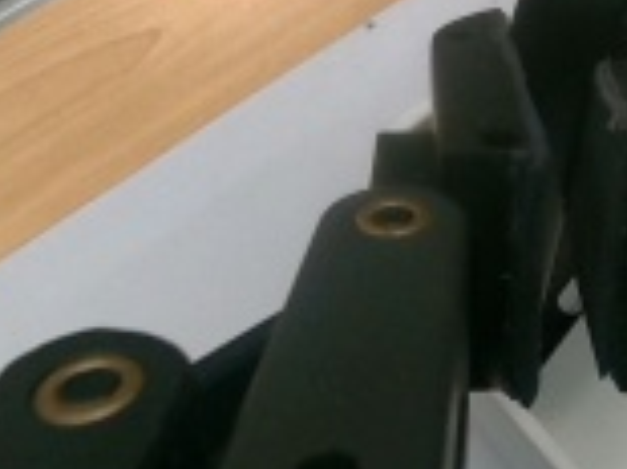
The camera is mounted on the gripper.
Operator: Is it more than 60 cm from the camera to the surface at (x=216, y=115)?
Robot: No.
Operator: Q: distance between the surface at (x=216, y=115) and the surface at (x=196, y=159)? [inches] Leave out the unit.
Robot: 1.5
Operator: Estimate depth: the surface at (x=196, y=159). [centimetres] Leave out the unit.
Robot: 27.8
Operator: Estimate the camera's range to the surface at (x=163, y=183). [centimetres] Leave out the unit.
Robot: 27.7
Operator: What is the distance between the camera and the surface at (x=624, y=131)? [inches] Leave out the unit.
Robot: 3.3
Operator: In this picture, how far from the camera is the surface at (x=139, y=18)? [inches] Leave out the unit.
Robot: 13.3
